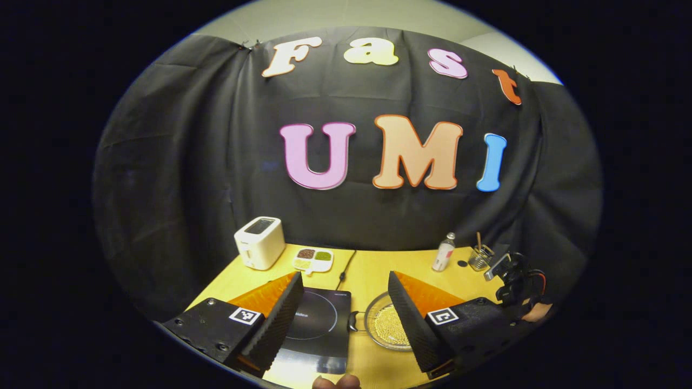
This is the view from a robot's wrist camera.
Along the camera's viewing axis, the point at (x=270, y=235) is 58.7 cm out.
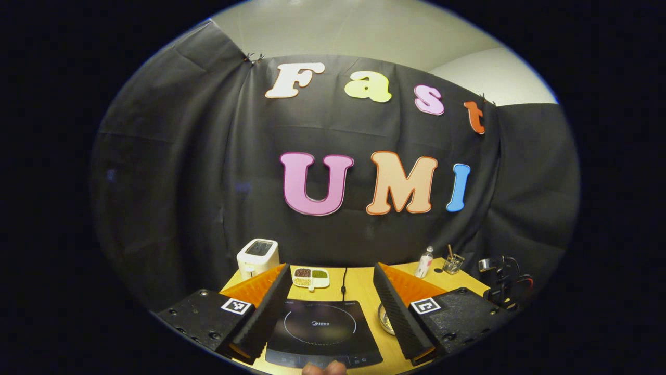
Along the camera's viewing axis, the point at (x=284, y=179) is 67.4 cm out.
